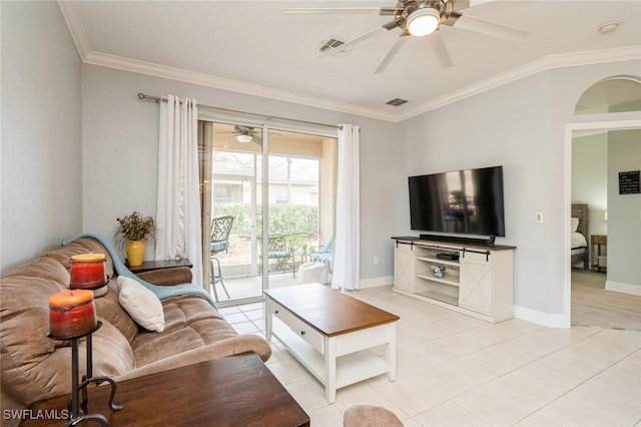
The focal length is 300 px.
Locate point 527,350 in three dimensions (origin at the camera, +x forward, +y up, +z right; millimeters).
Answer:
(2699, -1212, 1833)

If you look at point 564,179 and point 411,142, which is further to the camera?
point 411,142

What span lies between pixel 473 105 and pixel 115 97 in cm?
429

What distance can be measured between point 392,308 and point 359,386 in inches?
72.0

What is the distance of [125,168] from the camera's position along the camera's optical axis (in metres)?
3.33

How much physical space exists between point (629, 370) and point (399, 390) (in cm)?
187

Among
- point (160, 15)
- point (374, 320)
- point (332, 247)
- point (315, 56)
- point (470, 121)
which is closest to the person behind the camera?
point (374, 320)

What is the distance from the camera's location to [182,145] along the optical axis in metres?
3.52

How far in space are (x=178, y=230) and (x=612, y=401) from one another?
399cm

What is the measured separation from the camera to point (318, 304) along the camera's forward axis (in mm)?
2496

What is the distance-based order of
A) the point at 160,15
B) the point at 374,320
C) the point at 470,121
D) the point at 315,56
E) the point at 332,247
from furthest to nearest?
the point at 332,247
the point at 470,121
the point at 315,56
the point at 160,15
the point at 374,320

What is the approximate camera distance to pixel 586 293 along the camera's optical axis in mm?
4500

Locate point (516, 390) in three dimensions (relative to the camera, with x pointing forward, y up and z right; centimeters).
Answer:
(210, -122, 135)

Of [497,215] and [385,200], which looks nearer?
[497,215]

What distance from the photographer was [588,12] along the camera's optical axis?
2.45 metres

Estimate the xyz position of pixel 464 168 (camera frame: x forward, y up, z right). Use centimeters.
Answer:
(416, 61, 196)

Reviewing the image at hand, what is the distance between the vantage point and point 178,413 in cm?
92

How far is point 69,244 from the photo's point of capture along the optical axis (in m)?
2.14

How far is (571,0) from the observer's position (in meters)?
2.31

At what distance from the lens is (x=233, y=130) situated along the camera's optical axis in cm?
409

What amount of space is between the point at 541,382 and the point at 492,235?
1.86 metres

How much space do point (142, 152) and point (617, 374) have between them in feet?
15.7
